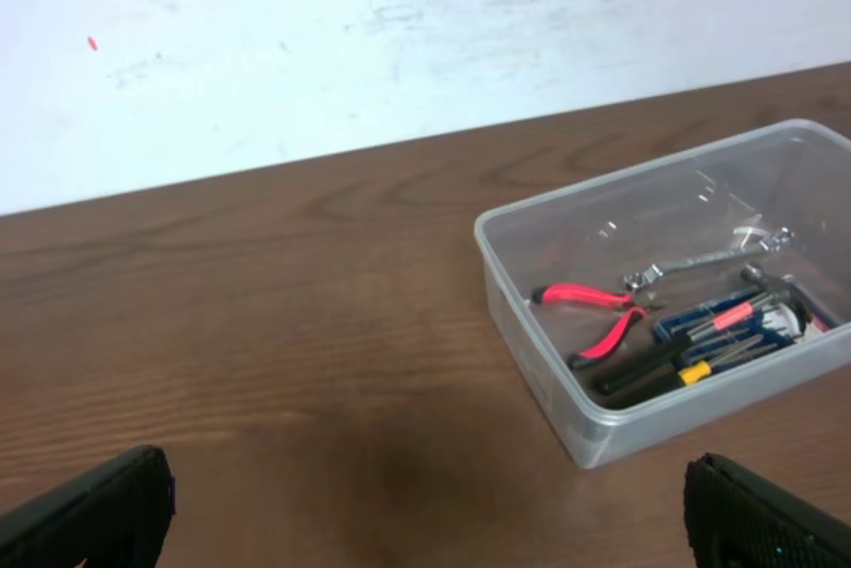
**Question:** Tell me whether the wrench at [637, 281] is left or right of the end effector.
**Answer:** right

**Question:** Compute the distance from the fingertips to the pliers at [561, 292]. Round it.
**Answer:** 37cm

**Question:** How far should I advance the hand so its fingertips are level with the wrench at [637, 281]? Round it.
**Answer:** 35cm

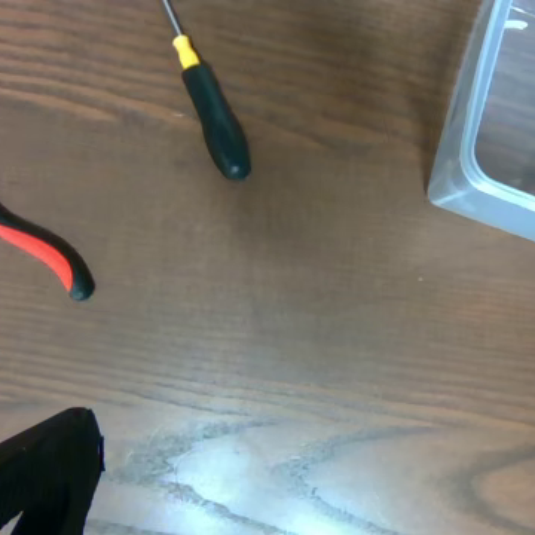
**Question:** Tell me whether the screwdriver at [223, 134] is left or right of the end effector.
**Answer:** left

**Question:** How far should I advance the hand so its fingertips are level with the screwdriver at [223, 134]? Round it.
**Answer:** 24cm

